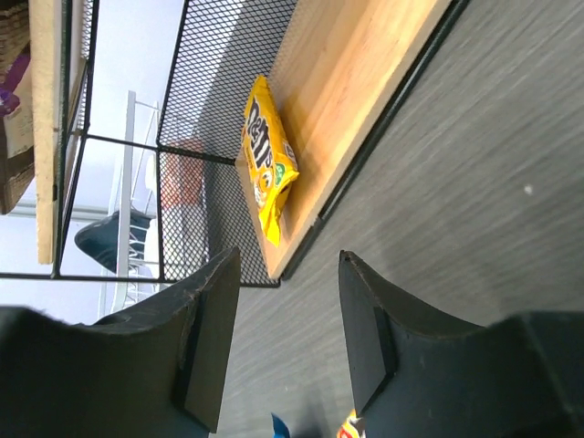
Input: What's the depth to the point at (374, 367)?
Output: 8.3 cm
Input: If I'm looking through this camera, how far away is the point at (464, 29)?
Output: 16.3 cm
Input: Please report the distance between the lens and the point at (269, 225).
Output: 25.2 cm
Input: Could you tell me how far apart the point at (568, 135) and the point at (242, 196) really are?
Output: 30.8 cm
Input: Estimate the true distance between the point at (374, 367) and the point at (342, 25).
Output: 21.1 cm
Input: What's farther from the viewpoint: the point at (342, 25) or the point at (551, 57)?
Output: the point at (342, 25)
